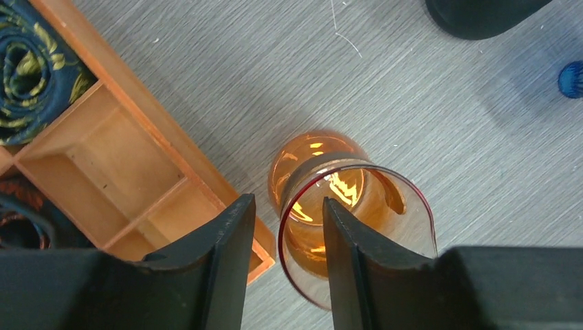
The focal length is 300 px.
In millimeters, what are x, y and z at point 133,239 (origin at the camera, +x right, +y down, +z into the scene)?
(-130, 60, 243)

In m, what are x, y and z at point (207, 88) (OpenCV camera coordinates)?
(-0.068, -0.064, 0.243)

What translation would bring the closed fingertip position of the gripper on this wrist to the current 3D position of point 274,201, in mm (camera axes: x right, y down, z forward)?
(-12, 11, 103)

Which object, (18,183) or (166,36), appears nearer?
(18,183)

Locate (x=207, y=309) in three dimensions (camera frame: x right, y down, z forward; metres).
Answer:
(-0.018, 0.031, 0.065)

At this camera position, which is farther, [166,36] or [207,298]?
[166,36]

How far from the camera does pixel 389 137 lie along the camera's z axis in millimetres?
255

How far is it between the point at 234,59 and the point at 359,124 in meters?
0.116

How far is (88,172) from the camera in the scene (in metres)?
0.245

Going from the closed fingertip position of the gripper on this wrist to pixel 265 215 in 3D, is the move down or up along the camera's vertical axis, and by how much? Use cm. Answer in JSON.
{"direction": "down", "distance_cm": 2.5}

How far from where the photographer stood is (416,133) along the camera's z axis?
25.6 centimetres

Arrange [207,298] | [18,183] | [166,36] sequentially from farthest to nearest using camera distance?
[166,36] → [18,183] → [207,298]

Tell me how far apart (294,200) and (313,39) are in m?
0.162

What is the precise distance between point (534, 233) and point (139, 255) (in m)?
0.353

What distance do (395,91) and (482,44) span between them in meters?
0.082

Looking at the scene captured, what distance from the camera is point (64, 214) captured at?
0.204m

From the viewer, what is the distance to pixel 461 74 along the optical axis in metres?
0.249

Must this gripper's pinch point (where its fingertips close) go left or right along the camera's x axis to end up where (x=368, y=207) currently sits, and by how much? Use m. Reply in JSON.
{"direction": "right", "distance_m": 0.054}

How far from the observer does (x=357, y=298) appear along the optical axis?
67 millimetres

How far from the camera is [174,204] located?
25.4cm

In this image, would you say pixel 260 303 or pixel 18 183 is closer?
pixel 18 183

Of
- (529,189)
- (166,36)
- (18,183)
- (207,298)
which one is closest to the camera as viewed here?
(207,298)

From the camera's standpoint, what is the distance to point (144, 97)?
0.221m

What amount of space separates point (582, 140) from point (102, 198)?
42.0cm

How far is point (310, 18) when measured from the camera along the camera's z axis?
0.777 feet

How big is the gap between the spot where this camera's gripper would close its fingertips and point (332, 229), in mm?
49

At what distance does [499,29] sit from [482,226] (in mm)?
168
